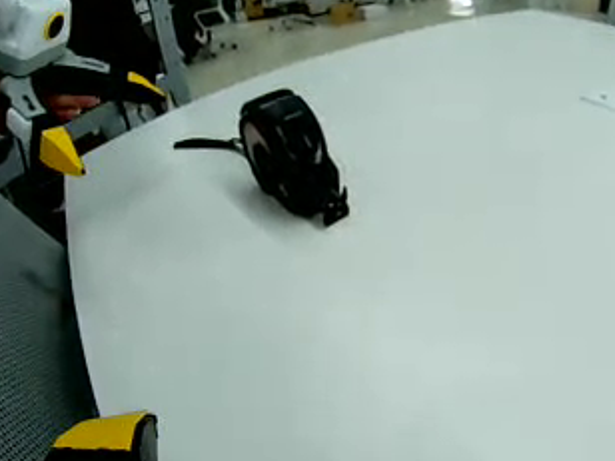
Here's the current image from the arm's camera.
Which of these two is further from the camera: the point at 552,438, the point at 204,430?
the point at 204,430
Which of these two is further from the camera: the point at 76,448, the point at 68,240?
the point at 68,240
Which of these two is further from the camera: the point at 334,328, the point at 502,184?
the point at 502,184
